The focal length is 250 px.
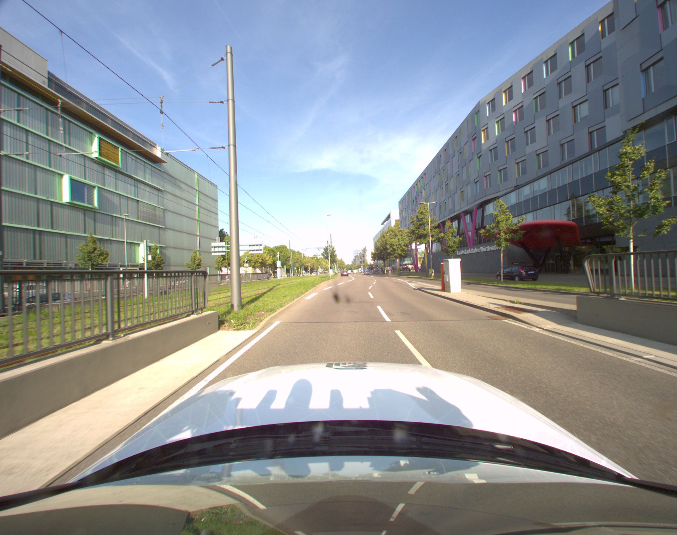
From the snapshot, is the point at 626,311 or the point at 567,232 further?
the point at 567,232

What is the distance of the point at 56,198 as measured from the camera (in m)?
30.8

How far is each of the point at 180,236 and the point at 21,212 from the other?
26.6 m

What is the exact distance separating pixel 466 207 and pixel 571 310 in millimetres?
44956

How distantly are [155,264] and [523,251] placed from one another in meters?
54.8

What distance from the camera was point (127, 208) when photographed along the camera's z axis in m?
40.6

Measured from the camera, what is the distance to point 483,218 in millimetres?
43701

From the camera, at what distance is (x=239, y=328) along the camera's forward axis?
6432mm

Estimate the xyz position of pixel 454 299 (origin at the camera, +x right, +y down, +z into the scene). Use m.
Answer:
(4.92, 1.47, 11.22)

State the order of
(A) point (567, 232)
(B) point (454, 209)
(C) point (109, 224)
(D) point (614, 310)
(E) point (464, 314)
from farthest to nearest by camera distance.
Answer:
(B) point (454, 209)
(C) point (109, 224)
(A) point (567, 232)
(E) point (464, 314)
(D) point (614, 310)

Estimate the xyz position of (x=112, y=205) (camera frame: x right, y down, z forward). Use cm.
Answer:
(-3450, -888, 3785)

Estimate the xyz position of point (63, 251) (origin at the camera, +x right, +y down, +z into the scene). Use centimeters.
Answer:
(-3448, -181, 3117)

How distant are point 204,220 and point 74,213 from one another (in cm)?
3155

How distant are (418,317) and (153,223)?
5385 cm

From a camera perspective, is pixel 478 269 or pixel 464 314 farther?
pixel 478 269

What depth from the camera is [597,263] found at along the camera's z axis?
237 inches

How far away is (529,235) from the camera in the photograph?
28.8 meters

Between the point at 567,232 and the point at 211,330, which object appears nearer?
the point at 211,330

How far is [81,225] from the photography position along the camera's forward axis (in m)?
33.4

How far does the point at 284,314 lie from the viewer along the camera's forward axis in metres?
8.56

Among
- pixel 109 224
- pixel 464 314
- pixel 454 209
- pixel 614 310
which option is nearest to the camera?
pixel 614 310

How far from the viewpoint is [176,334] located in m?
4.77

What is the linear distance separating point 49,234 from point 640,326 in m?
47.5
